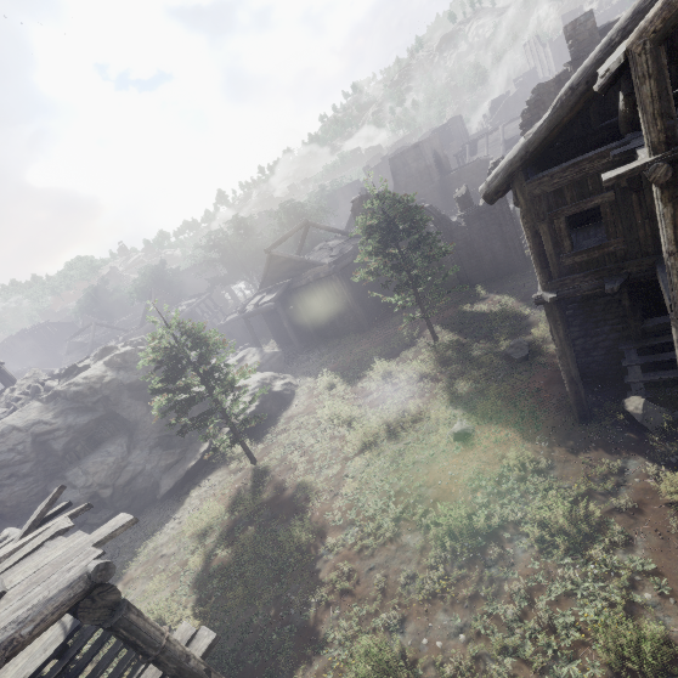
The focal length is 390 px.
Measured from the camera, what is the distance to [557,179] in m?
8.78

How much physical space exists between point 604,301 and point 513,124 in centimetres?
4804

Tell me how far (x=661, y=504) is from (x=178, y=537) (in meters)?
15.6

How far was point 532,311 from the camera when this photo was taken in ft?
63.6

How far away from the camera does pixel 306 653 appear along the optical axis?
900 cm

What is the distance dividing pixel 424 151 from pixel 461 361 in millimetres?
32528

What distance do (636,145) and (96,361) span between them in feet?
86.3

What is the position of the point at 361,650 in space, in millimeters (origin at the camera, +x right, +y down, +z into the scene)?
(512, 6883, 8509)

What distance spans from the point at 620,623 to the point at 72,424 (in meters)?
22.5

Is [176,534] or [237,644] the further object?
[176,534]

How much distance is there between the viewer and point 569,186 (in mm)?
8823

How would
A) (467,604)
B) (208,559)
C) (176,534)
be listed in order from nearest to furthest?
(467,604), (208,559), (176,534)

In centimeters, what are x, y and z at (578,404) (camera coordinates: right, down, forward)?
(708, 191, 1122)

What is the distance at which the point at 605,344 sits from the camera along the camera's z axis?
40.2 feet

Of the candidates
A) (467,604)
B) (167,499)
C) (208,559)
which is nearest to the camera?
(467,604)

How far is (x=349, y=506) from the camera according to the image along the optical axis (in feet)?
42.1

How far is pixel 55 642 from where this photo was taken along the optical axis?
29.4ft

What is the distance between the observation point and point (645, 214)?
8.42 meters

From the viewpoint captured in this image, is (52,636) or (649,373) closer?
(52,636)

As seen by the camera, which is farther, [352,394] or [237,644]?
[352,394]

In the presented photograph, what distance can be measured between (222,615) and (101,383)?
14.3m

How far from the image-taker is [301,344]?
3180cm

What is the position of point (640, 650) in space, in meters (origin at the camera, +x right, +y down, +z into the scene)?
(5.18, 5.33, 6.45)
